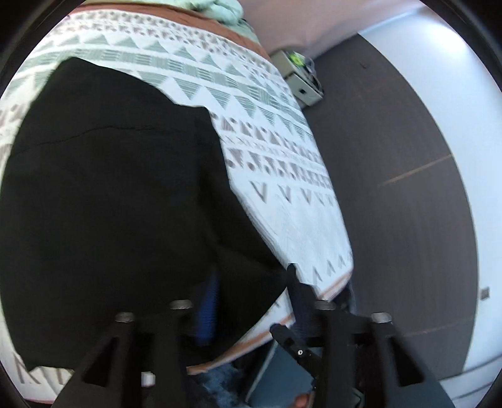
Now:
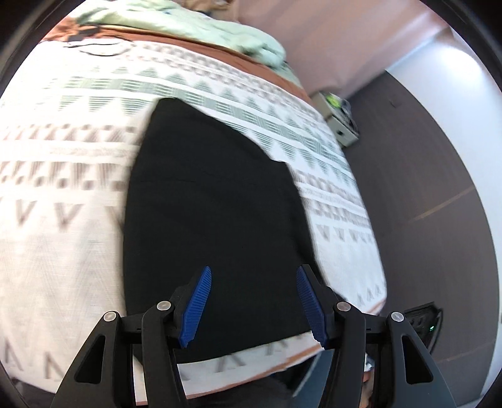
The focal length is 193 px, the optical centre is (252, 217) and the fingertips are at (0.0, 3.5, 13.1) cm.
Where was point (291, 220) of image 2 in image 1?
[203, 169]
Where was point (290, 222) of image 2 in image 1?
[201, 171]
